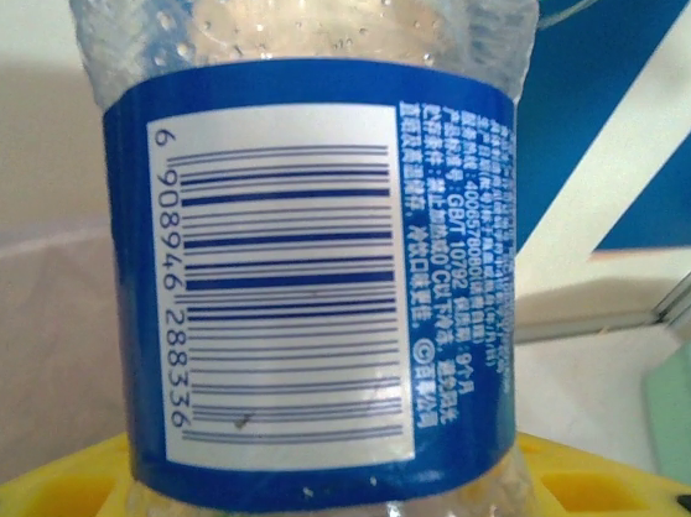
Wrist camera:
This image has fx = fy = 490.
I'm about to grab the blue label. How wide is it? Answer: 5.0 cm
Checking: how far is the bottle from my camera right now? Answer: 5.1 cm
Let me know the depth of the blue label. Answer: 5.2 cm
